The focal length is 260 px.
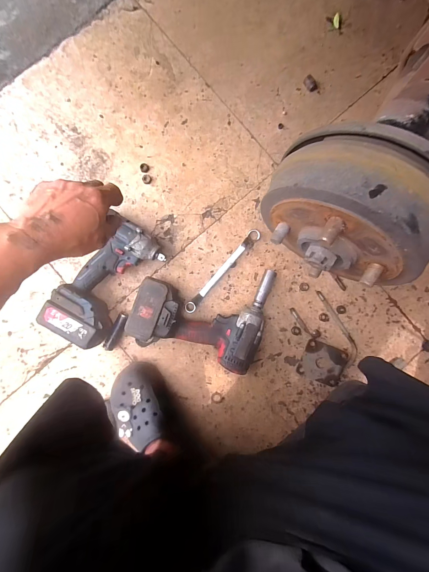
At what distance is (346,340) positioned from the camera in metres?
0.555

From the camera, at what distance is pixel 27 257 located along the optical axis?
0.765 feet

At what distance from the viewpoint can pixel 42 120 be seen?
1.770ft

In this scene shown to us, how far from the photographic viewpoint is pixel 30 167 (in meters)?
0.537

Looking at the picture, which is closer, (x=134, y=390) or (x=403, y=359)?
(x=134, y=390)

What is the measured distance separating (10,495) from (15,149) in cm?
61.9

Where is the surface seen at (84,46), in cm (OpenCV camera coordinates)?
(-27.0, -49.8, 54.7)

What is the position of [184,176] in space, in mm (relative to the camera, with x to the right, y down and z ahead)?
(-63, -229, 552)

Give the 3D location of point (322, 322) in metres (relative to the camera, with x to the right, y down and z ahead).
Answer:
(0.228, 0.078, 0.556)

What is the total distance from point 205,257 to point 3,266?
369 millimetres

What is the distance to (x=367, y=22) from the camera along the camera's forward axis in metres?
0.563

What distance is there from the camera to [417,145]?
7.43 inches

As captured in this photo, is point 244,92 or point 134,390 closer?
point 134,390

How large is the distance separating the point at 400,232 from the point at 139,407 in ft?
1.551

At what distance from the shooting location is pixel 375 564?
17.9 centimetres

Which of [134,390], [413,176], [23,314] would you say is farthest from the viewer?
[23,314]

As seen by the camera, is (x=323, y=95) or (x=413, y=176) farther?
(x=323, y=95)

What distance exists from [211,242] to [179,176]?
156 mm

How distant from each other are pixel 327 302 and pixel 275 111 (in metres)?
0.421

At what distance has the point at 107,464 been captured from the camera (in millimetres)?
225

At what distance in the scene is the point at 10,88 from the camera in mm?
537

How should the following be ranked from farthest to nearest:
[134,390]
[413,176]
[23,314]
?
[23,314]
[134,390]
[413,176]

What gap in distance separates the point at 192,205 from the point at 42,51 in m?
0.442
